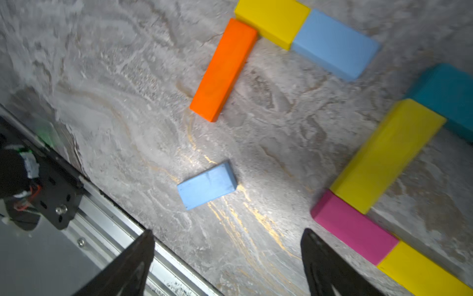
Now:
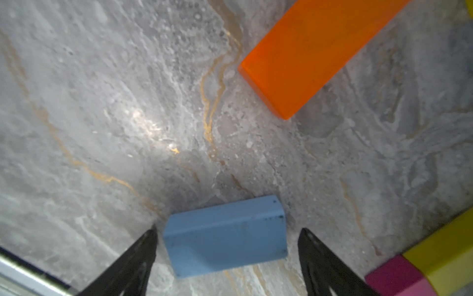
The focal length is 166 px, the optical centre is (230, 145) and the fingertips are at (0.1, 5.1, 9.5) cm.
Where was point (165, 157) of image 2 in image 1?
[176, 153]
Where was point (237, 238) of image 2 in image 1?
[207, 182]
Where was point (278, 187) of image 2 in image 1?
[228, 157]
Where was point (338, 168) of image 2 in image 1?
[255, 139]
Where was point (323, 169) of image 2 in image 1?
[247, 141]
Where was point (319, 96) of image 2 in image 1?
[231, 108]
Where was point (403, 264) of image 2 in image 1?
[332, 196]
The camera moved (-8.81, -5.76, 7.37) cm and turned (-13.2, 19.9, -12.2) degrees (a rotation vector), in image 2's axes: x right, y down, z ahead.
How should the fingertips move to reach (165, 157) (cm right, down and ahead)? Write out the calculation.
In image 1: (176, 153)
Lens distortion: small
Without the rotation = (176, 153) rotated by (13.2, -19.9, 12.2) degrees = (102, 90)
Shift in y = 90 − 157 = -67 px
Pixels from centre = 90 − 145 = -55 px
Depth = (focal length × move down − pixels from centre × move ahead) ÷ shift = (166 × (-5.76) − (-55) × 7.37) ÷ (-67) = (-956.16 − (-405.35)) ÷ (-67) = -550.81 ÷ (-67) = 8.2 cm
Right of the camera = (x − centre x) × depth ÷ focal length = (165 − 230) × 8.2 ÷ 166 = -3.2 cm
Down from the camera = (y − centre y) × depth ÷ focal length = (157 − 145) × 8.2 ÷ 166 = 0.6 cm
From the fingertips = (right, down, depth) − fingertips = (-3.2, 0.6, 8.2) − (0.1, 5.1, 9.5) = (-3.3, -4.5, -1.3) cm
Between the fingers? no
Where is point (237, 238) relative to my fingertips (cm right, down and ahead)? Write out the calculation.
In image 1: (207, 182)
Lens distortion: small
Without the rotation = (207, 182) rotated by (13.2, -19.9, 12.2) degrees = (140, 132)
Shift in y = 132 − 238 = -106 px
Pixels from centre = 132 − 145 = -13 px
Depth = (focal length × move down − pixels from centre × move ahead) ÷ shift = (166 × (-5.76) − (-13) × 7.37) ÷ (-106) = (-956.16 − (-95.81)) ÷ (-106) = -860.35 ÷ (-106) = 8.1 cm
Right of the camera ≈ 0.3 cm
Down from the camera ≈ 4.3 cm
From the fingertips = (right, down, depth) − fingertips = (0.3, 4.3, 8.1) − (0.1, 5.1, 9.5) = (0.2, -0.8, -1.4) cm
Between the fingers? maybe
